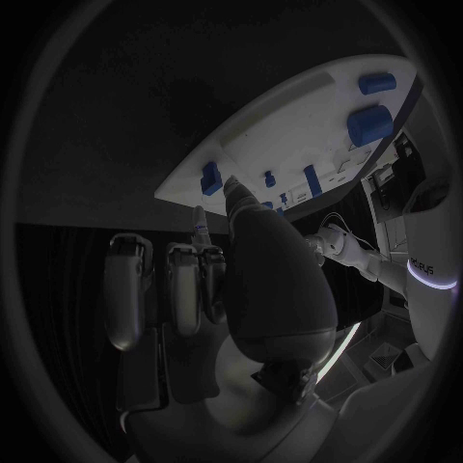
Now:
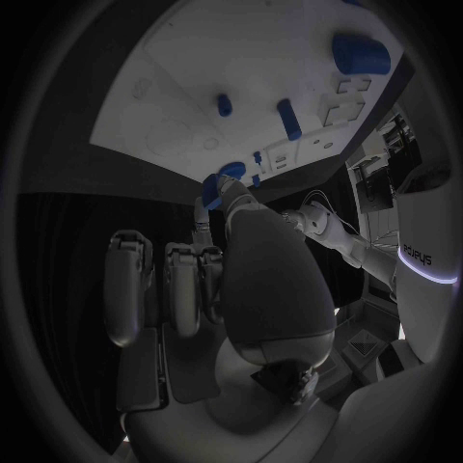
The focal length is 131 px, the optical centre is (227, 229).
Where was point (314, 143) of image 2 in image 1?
[330, 180]
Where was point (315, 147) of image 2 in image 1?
[331, 182]
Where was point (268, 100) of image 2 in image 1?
[297, 168]
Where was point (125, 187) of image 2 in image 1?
[170, 224]
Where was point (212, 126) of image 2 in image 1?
[253, 184]
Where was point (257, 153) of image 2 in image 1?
[283, 195]
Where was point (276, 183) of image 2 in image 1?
[296, 210]
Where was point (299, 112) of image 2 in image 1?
[318, 165]
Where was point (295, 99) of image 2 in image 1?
[317, 161]
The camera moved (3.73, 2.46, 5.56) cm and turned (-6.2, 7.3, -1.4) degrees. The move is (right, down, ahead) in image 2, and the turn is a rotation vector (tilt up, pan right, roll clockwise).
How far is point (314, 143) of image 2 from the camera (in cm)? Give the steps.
Match in image 1: (330, 180)
Lens distortion: too large to triangulate
Depth ≈ 20.9 cm
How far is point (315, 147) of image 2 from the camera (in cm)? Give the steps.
Match in image 1: (331, 182)
Lens distortion: too large to triangulate
Depth ≈ 22.4 cm
